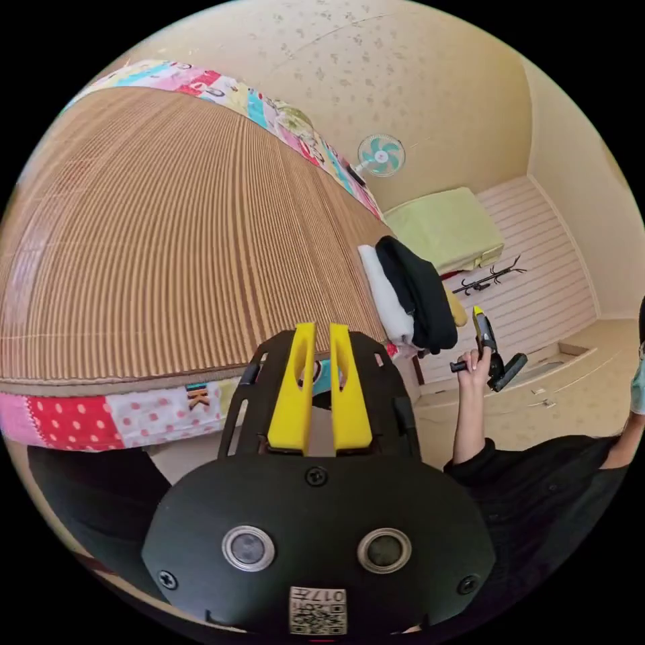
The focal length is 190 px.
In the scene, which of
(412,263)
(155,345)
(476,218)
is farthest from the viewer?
(476,218)

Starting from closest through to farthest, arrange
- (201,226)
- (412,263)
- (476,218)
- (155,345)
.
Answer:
(155,345) → (201,226) → (412,263) → (476,218)

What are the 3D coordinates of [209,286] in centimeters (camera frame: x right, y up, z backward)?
(-15.0, 5.7, -21.6)

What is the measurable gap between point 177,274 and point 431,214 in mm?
2733

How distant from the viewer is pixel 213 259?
231 millimetres

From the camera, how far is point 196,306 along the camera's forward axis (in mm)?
196

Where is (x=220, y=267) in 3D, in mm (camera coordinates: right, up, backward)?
(-148, 89, -238)

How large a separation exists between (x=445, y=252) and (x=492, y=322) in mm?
1162

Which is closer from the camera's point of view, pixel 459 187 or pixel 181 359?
pixel 181 359

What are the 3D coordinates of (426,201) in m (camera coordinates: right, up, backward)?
(1.326, 1.683, -1.946)

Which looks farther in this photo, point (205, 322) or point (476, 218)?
point (476, 218)

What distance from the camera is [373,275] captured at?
2.085ft

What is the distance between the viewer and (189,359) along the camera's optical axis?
17.2 cm

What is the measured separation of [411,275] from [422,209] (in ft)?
7.33

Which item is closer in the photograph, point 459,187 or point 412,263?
point 412,263

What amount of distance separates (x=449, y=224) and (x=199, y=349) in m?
2.73

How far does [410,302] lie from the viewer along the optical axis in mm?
577

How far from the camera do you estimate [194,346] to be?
0.18 metres

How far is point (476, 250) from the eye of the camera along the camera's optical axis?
68.16 inches

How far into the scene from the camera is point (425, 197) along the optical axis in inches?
76.52

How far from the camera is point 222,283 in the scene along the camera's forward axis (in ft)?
0.77

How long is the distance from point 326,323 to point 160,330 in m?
0.29

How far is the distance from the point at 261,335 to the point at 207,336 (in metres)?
0.08
